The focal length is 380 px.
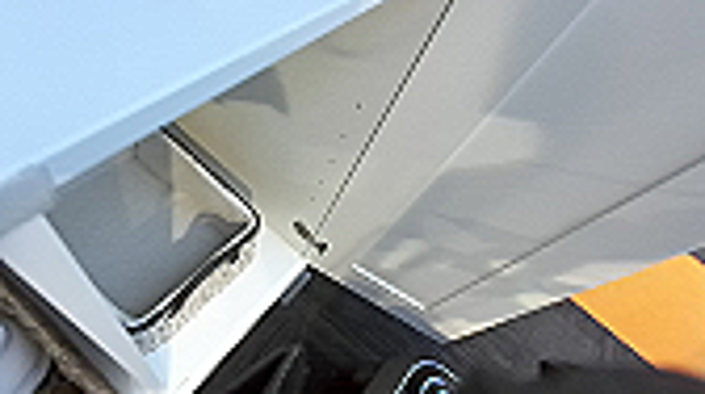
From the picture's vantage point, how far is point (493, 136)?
1.556 feet

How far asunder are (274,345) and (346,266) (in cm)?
24.3

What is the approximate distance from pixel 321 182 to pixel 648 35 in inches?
19.01

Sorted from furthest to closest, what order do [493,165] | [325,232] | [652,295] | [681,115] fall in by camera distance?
[652,295], [325,232], [493,165], [681,115]

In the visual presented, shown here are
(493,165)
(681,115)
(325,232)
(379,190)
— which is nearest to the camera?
(681,115)

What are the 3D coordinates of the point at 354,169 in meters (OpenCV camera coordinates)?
(0.012, -0.062, 0.629)

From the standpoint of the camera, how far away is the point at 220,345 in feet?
2.443

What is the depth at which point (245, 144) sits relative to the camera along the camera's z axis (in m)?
0.733

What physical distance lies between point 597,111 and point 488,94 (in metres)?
0.113

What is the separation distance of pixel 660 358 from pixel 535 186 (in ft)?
3.898

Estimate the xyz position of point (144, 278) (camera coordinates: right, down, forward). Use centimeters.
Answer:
(-38.6, 13.7, 71.6)

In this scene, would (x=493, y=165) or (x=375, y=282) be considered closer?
(x=493, y=165)

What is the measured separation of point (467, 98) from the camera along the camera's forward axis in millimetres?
455

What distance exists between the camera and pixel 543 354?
1102 millimetres

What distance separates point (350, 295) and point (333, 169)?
17.69 inches

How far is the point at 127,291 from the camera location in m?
0.696

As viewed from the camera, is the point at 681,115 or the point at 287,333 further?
the point at 287,333

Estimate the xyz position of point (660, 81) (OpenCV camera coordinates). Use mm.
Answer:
(298, -119, 356)

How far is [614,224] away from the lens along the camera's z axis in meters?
0.476

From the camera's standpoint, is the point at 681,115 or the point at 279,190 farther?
the point at 279,190

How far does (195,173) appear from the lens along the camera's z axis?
2.482 ft

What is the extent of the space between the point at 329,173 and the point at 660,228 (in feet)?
1.529

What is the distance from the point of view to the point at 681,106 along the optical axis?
363mm
